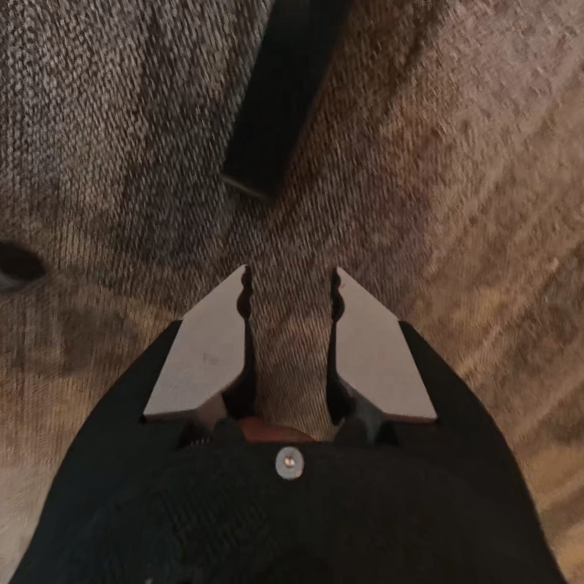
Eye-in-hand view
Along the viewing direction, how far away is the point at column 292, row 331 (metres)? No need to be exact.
approx. 0.43 metres
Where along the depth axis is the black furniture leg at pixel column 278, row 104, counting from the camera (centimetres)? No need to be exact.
approx. 28 centimetres
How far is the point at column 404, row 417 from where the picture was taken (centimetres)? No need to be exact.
approx. 6 centimetres
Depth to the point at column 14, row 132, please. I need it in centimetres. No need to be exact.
approx. 30 centimetres
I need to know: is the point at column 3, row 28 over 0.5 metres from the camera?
no
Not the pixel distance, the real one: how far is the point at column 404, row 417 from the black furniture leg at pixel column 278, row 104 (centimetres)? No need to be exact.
approx. 33 centimetres
